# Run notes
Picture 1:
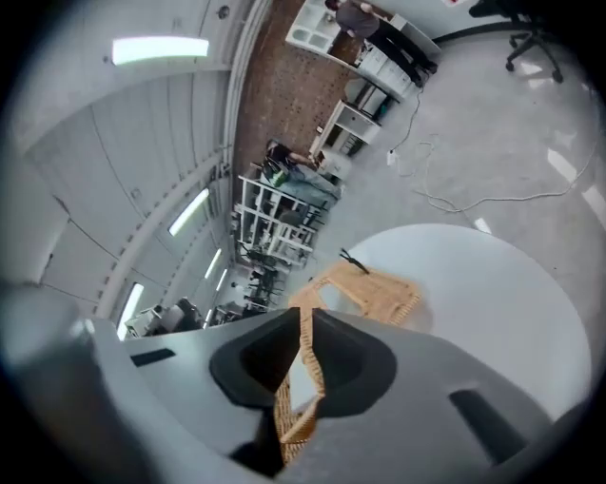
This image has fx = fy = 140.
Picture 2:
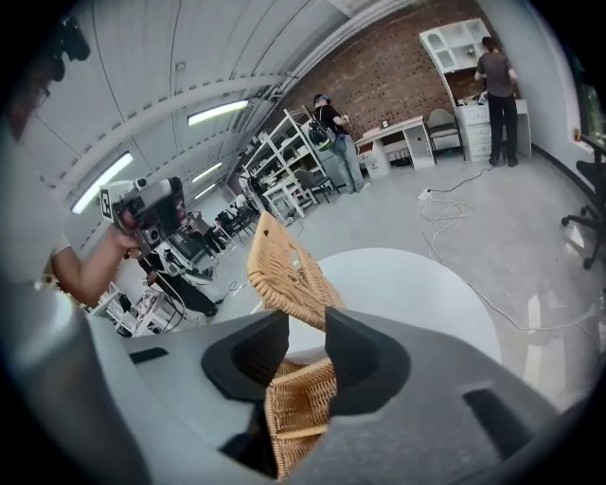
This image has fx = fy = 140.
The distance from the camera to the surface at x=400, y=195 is 1.57 metres.
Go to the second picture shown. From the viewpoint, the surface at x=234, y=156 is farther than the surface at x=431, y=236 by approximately 4.17 metres.
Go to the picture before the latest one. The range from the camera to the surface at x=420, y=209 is 0.82 metres.
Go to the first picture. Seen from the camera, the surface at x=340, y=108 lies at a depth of 1.62 metres.
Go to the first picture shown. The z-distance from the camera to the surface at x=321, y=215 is 3.16 metres.
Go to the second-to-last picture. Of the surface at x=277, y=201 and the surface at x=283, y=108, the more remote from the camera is the surface at x=277, y=201.
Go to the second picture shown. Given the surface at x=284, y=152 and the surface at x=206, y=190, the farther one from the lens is the surface at x=206, y=190.
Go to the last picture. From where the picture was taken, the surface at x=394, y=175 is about 2.07 metres away.
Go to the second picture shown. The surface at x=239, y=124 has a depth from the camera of 2.98 metres.
